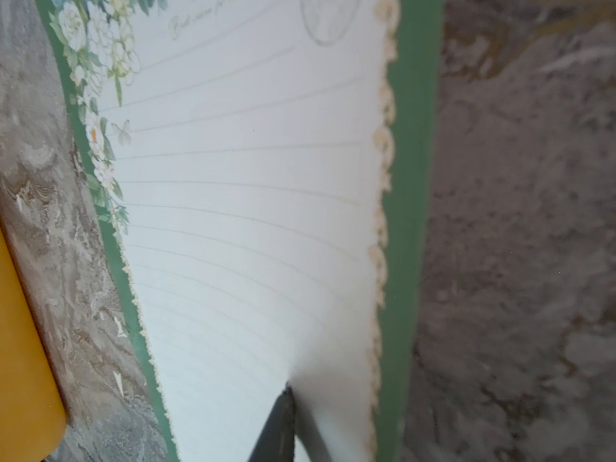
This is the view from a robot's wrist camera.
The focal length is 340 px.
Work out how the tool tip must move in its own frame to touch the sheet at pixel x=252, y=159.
Shift 20 millimeters left, 61 millimeters up and 27 millimeters forward.
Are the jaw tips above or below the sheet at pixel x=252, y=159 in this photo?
The jaw tips appear below the sheet at pixel x=252, y=159 in the photo.
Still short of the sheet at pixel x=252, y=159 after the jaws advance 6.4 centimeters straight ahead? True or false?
false
